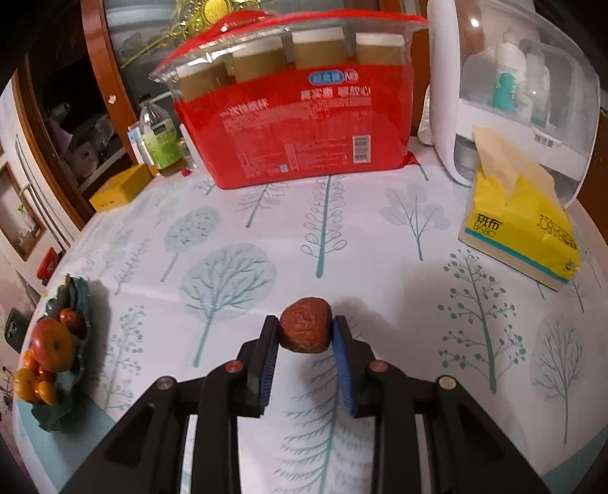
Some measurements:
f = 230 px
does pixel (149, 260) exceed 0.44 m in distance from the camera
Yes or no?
No.

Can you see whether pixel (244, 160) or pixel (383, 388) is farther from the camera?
Pixel (244, 160).

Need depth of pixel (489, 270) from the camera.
0.162 m.

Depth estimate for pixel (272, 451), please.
0.110 m.

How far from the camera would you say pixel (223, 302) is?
0.190 m.

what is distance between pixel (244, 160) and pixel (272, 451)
0.297 m.

